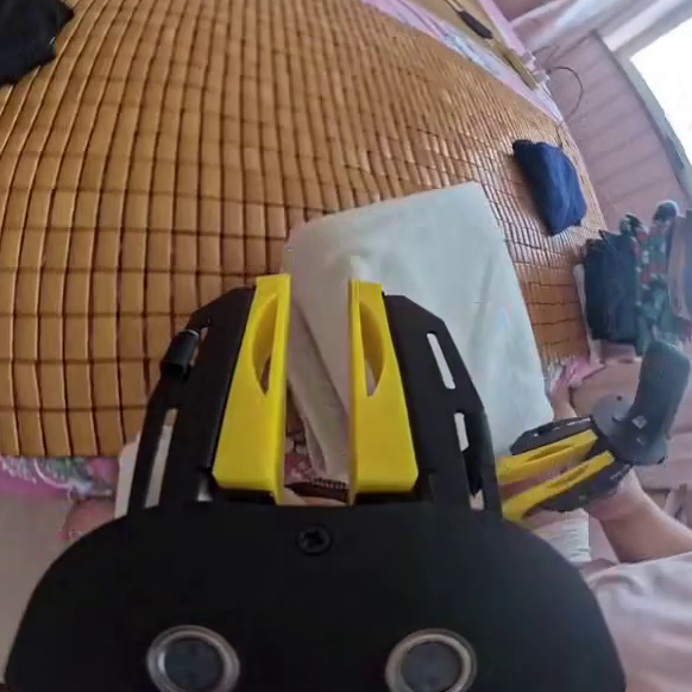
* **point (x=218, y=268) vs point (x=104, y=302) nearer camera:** point (x=104, y=302)
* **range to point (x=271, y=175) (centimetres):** 38.5
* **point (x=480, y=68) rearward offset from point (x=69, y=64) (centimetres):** 56.8
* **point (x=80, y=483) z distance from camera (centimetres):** 26.5
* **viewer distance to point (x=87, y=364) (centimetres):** 26.2
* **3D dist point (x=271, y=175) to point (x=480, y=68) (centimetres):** 97.1
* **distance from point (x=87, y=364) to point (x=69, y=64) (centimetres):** 39.8
